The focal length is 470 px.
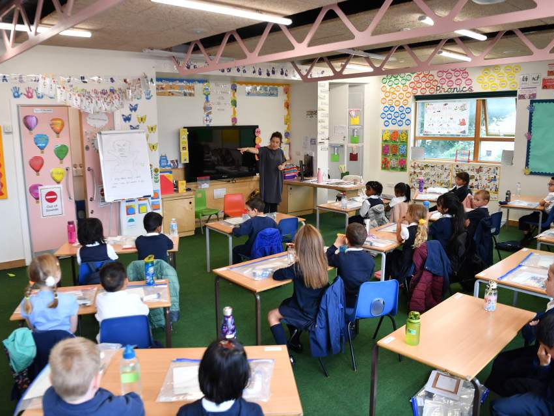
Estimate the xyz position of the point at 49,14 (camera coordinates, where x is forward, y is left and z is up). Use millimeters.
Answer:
(5026, 2481, 2102)

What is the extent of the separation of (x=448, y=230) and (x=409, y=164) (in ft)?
18.0

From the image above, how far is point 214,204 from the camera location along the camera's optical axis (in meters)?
9.05

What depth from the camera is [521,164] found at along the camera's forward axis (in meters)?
8.76

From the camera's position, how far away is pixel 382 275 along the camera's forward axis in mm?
4849

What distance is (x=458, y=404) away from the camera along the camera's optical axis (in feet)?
10.1

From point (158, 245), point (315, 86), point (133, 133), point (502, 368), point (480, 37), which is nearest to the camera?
point (502, 368)

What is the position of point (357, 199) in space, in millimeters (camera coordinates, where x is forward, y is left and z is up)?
(7542, -1298, 136)

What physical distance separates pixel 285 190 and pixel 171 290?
17.6 ft

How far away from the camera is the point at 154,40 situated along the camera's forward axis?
6.17 meters

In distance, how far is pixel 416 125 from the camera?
34.4 feet

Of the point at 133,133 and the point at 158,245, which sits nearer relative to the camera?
the point at 158,245

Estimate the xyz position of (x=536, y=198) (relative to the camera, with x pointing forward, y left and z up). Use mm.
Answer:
(7779, -4251, 149)

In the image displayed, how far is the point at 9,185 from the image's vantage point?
638 cm

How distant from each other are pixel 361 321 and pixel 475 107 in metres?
6.59

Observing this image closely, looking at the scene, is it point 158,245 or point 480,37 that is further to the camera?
point 480,37

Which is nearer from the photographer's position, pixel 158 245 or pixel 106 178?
pixel 158 245

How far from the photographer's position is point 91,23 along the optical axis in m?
5.04

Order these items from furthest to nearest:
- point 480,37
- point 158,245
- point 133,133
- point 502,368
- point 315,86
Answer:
point 315,86 → point 133,133 → point 480,37 → point 158,245 → point 502,368

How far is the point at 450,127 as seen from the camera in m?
10.0

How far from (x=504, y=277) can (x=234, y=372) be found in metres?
2.98

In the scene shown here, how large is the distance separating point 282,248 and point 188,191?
335 centimetres

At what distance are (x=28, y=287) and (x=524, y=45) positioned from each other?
24.5 ft
